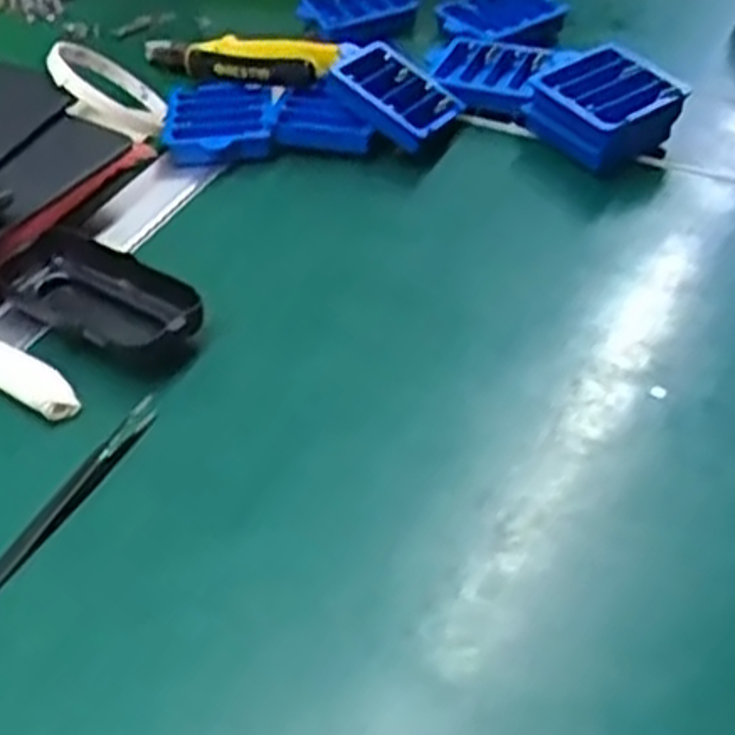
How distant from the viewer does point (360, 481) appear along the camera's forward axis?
0.46m

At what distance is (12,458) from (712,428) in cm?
31.3

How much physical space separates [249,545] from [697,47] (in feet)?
1.42

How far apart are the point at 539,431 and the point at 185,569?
0.17 meters

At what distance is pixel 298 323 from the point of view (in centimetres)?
53.3

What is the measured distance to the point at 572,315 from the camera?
0.53 metres

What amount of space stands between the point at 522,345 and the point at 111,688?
24.6 centimetres

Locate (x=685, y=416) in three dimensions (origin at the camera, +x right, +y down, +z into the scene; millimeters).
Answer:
(140, 22, 482)

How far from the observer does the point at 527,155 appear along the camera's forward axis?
646mm

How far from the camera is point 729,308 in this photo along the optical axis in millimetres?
524

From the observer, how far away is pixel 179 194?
0.65 m

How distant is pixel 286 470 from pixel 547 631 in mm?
131

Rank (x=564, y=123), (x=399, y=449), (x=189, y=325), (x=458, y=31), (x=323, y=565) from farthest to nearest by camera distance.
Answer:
(x=458, y=31), (x=564, y=123), (x=189, y=325), (x=399, y=449), (x=323, y=565)

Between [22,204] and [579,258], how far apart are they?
11.76 inches

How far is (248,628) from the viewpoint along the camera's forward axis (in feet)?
1.34

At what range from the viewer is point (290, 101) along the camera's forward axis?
0.66 m

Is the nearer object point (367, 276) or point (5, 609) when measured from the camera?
point (5, 609)

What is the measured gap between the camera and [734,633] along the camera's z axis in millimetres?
396

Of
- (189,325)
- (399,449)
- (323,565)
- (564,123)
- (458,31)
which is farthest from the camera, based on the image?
(458,31)

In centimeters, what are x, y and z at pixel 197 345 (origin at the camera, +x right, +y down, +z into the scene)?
(-8.3, -1.1, 52.8)

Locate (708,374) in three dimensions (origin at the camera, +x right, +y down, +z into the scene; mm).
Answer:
(156, 3, 501)

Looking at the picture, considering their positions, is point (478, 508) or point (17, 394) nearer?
point (478, 508)

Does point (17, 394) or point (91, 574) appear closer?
point (91, 574)
